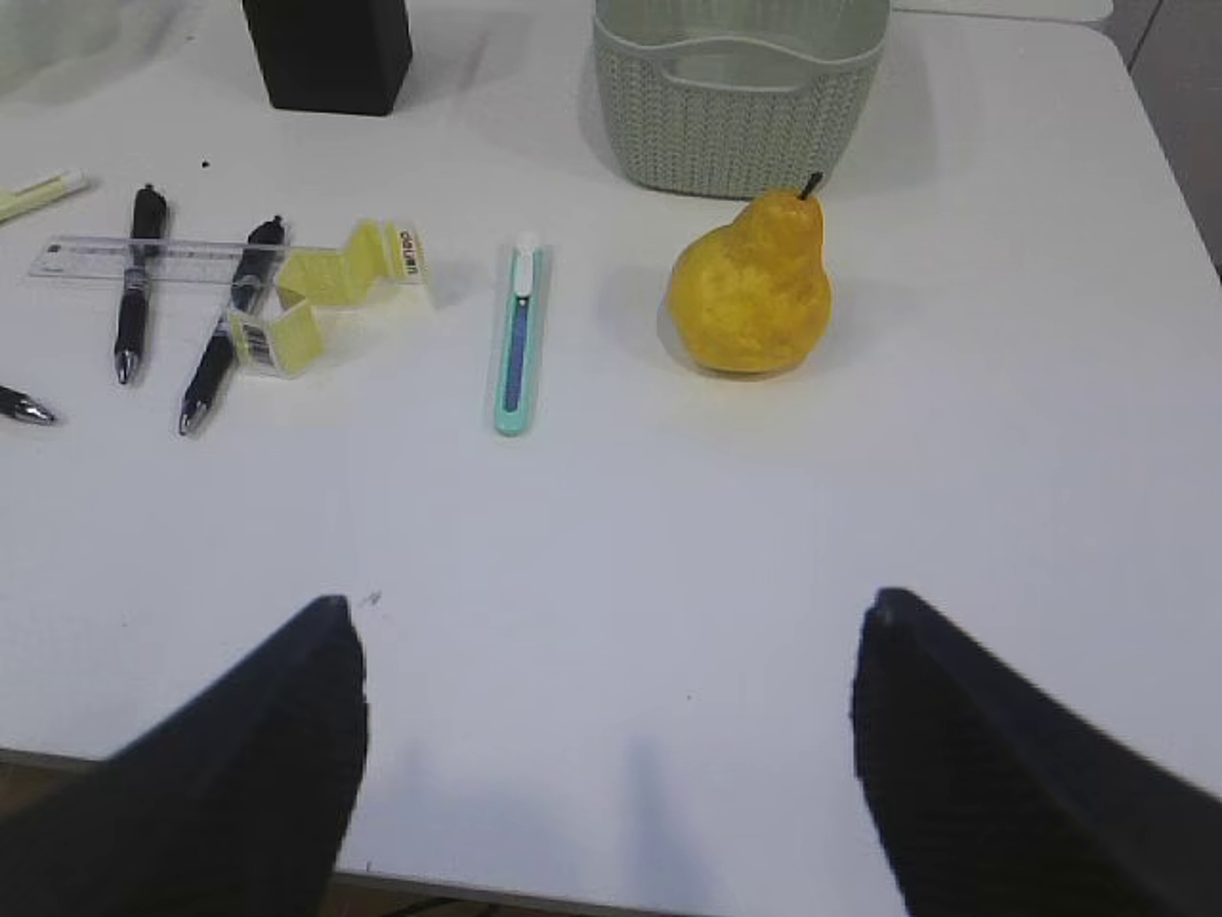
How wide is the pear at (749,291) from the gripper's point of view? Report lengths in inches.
2.8in.
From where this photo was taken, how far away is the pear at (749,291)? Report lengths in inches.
15.9in.
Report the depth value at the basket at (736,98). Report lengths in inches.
18.3in.
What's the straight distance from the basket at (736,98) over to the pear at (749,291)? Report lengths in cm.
12.0cm.
